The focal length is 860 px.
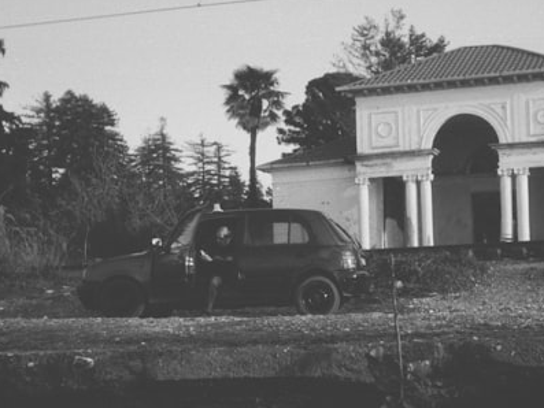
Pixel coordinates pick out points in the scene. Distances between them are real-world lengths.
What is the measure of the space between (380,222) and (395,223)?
1514 millimetres

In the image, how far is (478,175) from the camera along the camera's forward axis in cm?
3204

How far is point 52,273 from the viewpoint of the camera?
14.2m

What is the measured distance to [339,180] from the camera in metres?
31.1

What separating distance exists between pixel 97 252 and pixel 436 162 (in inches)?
727

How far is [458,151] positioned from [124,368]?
29.7 meters

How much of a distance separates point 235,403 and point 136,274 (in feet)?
20.2

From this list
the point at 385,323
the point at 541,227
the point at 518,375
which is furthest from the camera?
the point at 541,227

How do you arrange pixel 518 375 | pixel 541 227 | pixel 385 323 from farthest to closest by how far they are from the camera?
pixel 541 227 → pixel 385 323 → pixel 518 375

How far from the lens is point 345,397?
4.19m

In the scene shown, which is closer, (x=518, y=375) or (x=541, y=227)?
(x=518, y=375)

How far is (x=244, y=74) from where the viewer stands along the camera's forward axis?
149ft

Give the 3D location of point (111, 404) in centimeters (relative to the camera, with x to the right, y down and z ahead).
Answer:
(-80, 101, 437)

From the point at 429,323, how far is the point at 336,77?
150 ft

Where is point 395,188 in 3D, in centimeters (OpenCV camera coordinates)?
(469, -59, 3264)

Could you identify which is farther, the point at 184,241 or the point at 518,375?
the point at 184,241

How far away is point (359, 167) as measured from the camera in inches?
1186

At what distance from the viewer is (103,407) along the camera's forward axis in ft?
14.4

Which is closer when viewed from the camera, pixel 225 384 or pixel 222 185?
pixel 225 384

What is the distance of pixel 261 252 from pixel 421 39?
42.5 meters

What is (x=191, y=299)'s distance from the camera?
402 inches

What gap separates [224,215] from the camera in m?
10.6

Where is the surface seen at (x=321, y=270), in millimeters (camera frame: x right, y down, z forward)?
(585, 782, 10118)
